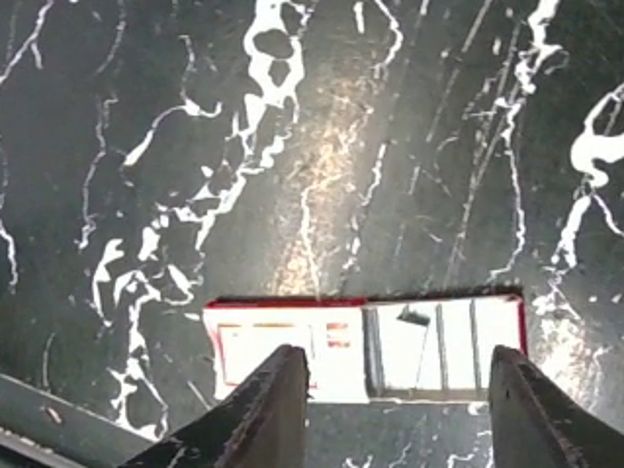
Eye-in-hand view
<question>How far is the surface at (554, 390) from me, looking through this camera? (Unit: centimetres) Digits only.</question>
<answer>11</answer>
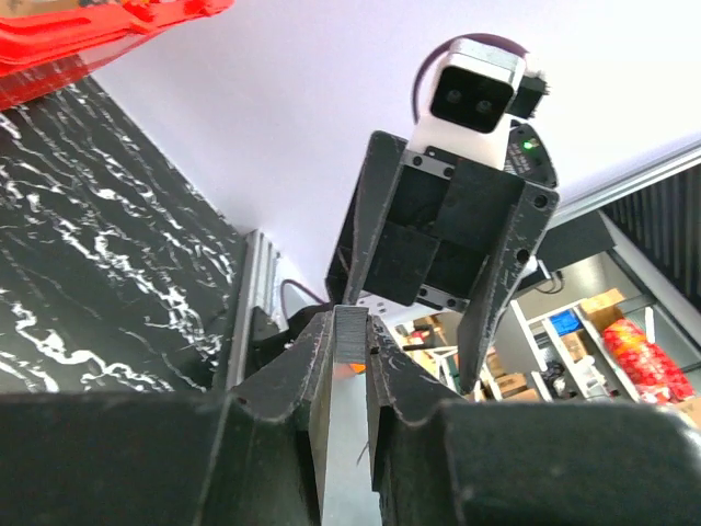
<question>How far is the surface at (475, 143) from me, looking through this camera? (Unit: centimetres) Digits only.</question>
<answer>26</answer>
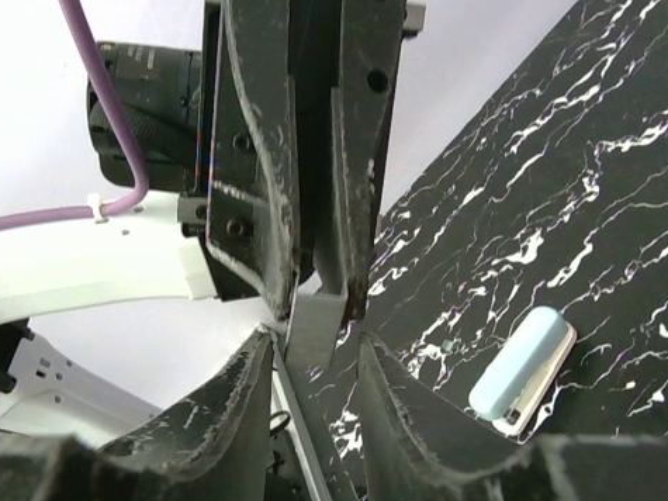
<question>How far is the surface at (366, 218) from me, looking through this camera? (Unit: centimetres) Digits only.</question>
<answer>15</answer>
